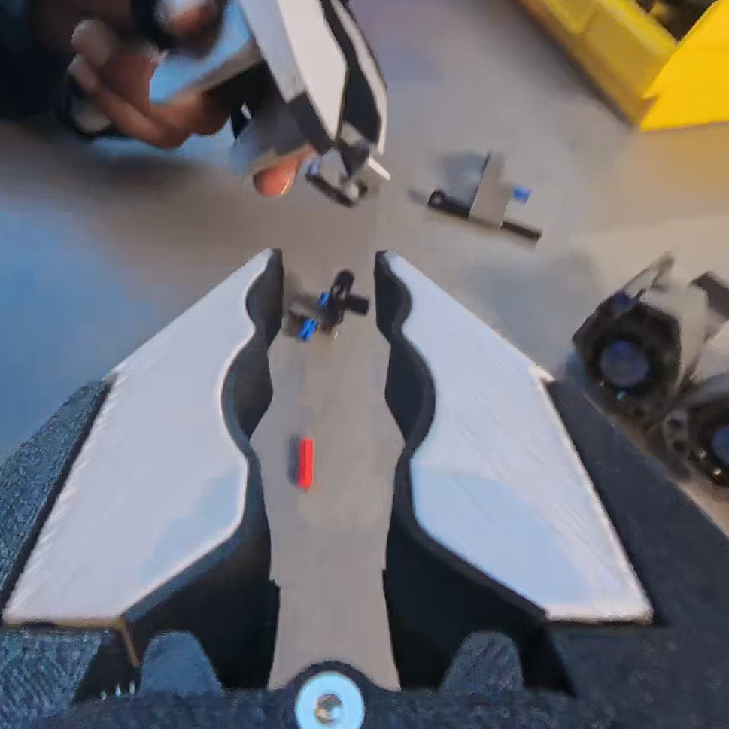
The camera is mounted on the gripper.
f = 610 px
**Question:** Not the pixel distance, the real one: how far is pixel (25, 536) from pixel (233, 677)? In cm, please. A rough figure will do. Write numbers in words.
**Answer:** Twelve centimetres

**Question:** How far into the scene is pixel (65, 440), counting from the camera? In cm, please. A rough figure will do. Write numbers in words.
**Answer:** Eight centimetres

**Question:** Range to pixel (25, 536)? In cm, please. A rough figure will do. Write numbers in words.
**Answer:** Seven centimetres

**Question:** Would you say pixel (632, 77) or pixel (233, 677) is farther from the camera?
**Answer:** Pixel (632, 77)

